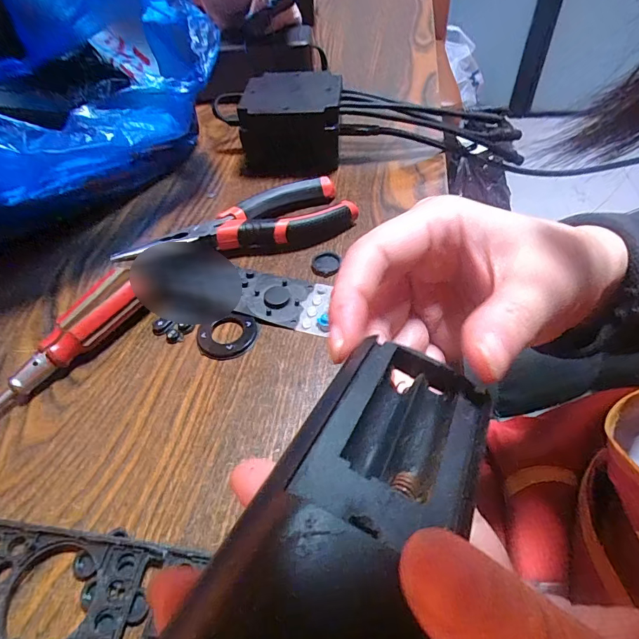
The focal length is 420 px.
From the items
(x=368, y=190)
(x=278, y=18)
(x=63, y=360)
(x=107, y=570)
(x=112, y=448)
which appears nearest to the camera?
(x=107, y=570)

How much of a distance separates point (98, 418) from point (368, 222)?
0.676ft

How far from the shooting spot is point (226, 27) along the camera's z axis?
0.368 metres

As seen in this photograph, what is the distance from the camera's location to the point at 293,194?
0.992 feet

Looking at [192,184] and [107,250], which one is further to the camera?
[192,184]

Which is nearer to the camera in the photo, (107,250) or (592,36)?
(107,250)

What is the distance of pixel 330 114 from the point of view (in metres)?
0.311

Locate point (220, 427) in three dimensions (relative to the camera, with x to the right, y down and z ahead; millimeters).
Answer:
(-48, 52, 205)

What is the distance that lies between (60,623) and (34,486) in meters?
0.060

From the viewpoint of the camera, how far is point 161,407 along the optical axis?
0.213 m

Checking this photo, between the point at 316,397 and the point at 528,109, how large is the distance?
74.21 inches

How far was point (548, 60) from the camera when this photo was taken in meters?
1.552

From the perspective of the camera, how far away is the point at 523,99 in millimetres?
1610

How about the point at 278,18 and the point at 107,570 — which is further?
the point at 278,18

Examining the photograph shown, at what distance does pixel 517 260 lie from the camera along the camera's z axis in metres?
0.146

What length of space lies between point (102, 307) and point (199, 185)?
0.476 ft

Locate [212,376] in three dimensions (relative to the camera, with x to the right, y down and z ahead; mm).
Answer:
(-57, 30, 224)

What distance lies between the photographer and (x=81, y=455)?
19.9 cm

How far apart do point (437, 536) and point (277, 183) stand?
0.303m

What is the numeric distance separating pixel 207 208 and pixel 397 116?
0.162 m

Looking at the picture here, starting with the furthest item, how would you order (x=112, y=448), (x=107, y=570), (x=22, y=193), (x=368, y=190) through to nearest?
(x=368, y=190) > (x=22, y=193) > (x=112, y=448) > (x=107, y=570)

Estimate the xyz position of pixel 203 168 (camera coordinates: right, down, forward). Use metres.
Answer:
(-0.097, -0.126, 0.350)

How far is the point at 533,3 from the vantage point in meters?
1.368
